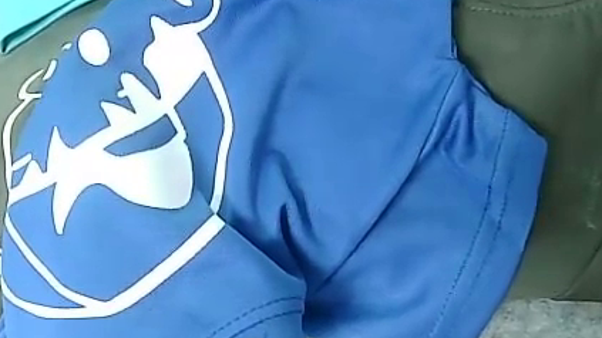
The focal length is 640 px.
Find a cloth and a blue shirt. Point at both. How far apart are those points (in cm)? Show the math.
Cloth: at (598, 41), depth ≈ 23.8 cm
Blue shirt: at (262, 155), depth ≈ 23.2 cm
Gap across the image ≈ 13.1 cm
Depth gap = 23.8 - 23.2 = 0.6 cm
Total distance = √(gap across the image² + depth gap²) = √(13.1² + 0.6²) = 13.1 cm
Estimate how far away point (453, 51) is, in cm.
23.5
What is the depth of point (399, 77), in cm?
23.3
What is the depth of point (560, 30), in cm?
24.0
